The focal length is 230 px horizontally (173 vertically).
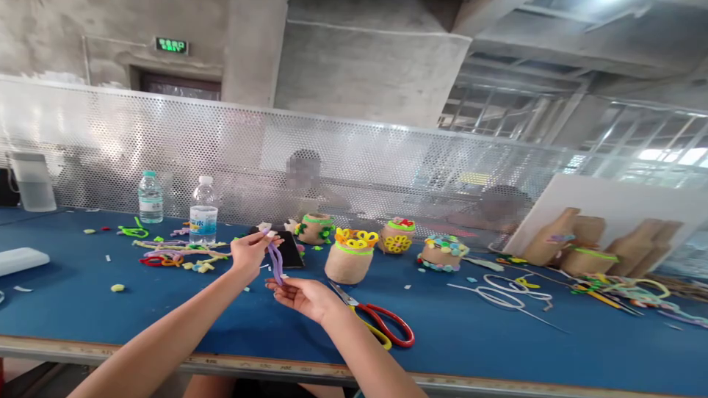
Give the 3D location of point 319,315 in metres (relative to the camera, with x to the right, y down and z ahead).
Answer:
(-0.045, 0.219, 0.307)

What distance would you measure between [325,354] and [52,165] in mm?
1072

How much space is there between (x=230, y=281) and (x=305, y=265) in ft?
0.876

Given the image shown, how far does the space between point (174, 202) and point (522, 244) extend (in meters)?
1.317

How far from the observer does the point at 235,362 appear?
23.4 cm

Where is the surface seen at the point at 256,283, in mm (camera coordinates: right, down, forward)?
(-186, 219, 405)

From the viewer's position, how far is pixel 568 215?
972 millimetres

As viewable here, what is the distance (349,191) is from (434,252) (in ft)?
3.121

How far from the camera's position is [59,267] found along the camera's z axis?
287mm

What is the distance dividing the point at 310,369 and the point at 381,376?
89mm

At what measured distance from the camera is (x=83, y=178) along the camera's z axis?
600 millimetres

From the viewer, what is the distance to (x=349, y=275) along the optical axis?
492 mm

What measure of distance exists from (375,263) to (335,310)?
0.393 metres

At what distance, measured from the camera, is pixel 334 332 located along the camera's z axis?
0.290 metres

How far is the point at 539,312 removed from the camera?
0.597m

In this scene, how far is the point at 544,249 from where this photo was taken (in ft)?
3.201

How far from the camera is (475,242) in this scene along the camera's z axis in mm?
1216

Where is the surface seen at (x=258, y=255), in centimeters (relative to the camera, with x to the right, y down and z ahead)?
(-15.8, 12.4, 35.6)
